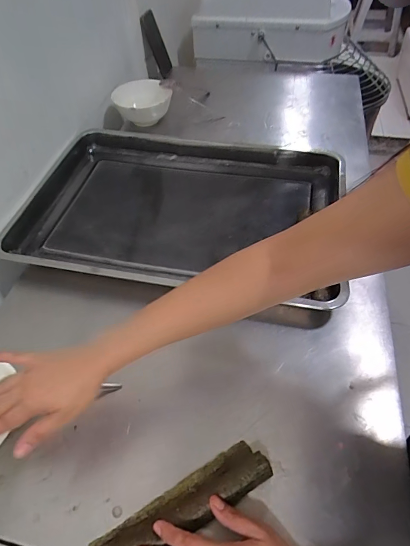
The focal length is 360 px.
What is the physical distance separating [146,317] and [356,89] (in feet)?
3.044

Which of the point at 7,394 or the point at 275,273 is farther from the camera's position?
the point at 7,394

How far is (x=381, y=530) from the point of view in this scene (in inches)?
15.41

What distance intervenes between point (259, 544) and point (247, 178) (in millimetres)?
605

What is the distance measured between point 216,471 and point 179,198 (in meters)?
0.496

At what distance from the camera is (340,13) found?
1.059 m

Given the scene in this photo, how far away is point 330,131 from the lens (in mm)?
861

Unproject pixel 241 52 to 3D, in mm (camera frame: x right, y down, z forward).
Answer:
(118, -719, 1153)

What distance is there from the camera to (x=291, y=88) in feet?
3.277

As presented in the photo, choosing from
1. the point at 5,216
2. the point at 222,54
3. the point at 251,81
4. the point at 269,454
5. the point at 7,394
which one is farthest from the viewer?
the point at 222,54

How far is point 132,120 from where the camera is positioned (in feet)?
2.906

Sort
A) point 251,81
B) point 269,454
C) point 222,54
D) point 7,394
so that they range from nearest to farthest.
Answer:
1. point 7,394
2. point 269,454
3. point 251,81
4. point 222,54

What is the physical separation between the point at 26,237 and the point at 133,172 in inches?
10.57

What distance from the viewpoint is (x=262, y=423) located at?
0.467 metres

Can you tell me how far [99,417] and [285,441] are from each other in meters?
0.236

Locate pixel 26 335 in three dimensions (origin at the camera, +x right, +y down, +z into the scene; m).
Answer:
(-0.298, 0.103, 0.605)

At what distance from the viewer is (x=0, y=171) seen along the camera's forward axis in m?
0.642

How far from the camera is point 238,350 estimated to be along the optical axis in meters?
0.533

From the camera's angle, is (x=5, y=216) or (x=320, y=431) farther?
(x=5, y=216)

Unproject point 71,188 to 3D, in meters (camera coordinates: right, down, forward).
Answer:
(-0.287, -0.182, 0.771)

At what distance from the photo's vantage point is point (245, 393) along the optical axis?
0.495m

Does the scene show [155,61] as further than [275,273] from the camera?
Yes

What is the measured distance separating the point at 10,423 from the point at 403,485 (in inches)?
17.03
